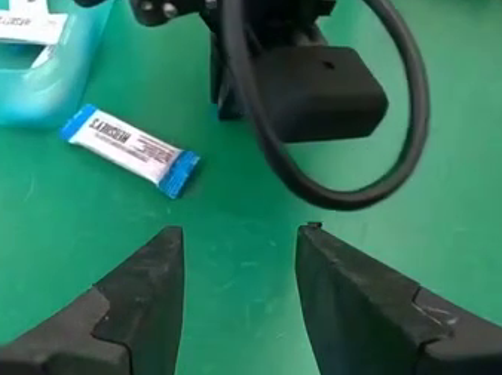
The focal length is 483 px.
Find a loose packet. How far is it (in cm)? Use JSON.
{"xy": [131, 150], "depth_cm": 31.1}
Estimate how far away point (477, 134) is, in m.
0.313
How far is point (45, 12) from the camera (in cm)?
38.6
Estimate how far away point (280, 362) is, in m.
0.246
